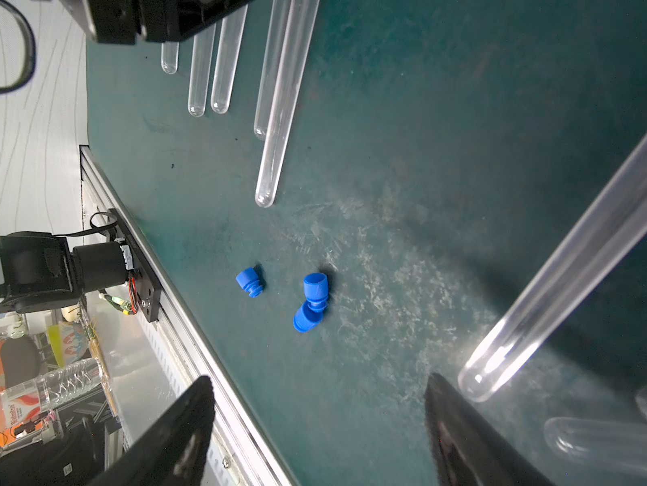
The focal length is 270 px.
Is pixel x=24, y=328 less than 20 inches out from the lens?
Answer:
nope
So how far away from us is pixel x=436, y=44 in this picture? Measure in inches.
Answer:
4.9
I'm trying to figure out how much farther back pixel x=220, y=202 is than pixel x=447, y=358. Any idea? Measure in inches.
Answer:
4.2
